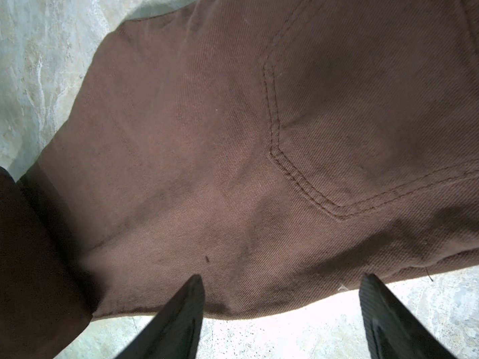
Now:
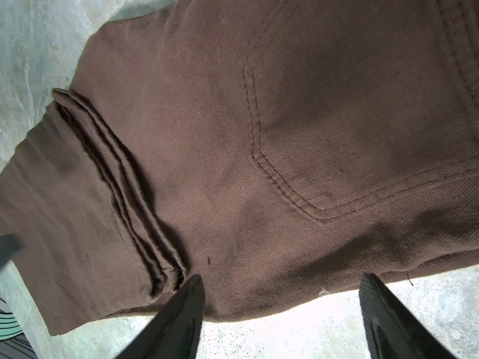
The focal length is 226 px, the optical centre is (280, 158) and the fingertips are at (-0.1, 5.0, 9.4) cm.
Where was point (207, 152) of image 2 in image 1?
[224, 149]
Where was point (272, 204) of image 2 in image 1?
[289, 200]
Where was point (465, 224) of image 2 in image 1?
out of view
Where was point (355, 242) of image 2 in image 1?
[373, 239]
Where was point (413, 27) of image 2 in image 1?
[437, 26]
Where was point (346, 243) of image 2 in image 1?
[364, 239]
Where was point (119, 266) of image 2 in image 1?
[125, 264]
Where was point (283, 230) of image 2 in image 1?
[301, 226]
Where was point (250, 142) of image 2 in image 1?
[268, 140]
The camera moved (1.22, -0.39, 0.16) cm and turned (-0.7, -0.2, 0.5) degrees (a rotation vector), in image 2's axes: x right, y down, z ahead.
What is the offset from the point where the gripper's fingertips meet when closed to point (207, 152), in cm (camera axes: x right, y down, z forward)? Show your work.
In image 1: (224, 149)
Lens distortion: small
Without the rotation = (224, 149) rotated by (0.7, 0.2, -0.5) degrees = (225, 147)
Parallax in x = 225 − 207 = 18 px
Pixels from centre = 225 − 280 = -55 px
Depth = (focal length × move right − pixels from centre × move ahead) / parallax = (226 × 1.22 − (-55) × 0.16) / 18 = (275.72 − (-8.8)) / 18 = 284.52 / 18 = 15.8 cm
Right of the camera = (x − centre x) × depth / focal length = (207 − 280) × 15.8 / 226 = -5.1 cm
Down from the camera = (y − centre y) × depth / focal length = (152 − 158) × 15.8 / 226 = -0.4 cm
From the fingertips = (right, down, depth) − fingertips = (-5.1, -0.4, 15.8) − (-0.1, 5.0, 9.4) = (-5.0, -5.4, 6.4) cm
Is that point where the fingertips would close? no
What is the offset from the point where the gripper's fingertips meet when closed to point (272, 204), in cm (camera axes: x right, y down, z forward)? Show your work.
In image 1: (289, 200)
Lens distortion: small
Without the rotation = (289, 200) rotated by (0.7, 0.2, -0.5) degrees = (290, 197)
Parallax in x = 290 − 272 = 18 px
Pixels from centre = 290 − 280 = 10 px
Depth = (focal length × move right − pixels from centre × move ahead) / parallax = (226 × 1.22 − 10 × 0.16) / 18 = (275.72 − 1.6) / 18 = 274.12 / 18 = 15.2 cm
Right of the camera ≈ -0.6 cm
Down from the camera ≈ 2.9 cm
From the fingertips = (right, down, depth) − fingertips = (-0.6, 2.9, 15.2) − (-0.1, 5.0, 9.4) = (-0.5, -2.1, 5.8) cm
Is that point where the fingertips would close? no
